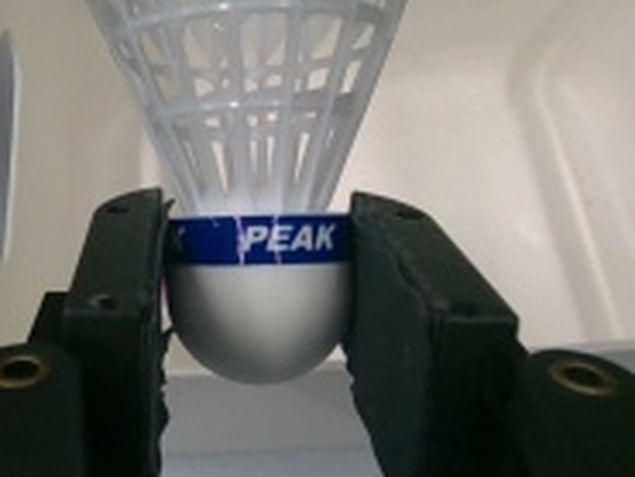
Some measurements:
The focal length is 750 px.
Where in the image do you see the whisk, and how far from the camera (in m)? I don't see a whisk.
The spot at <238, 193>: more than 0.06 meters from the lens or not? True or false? True
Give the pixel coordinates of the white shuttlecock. <259, 300>
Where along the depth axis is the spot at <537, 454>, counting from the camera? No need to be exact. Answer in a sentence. Seen from the camera, the spot at <537, 454> lies at a depth of 0.07 meters.
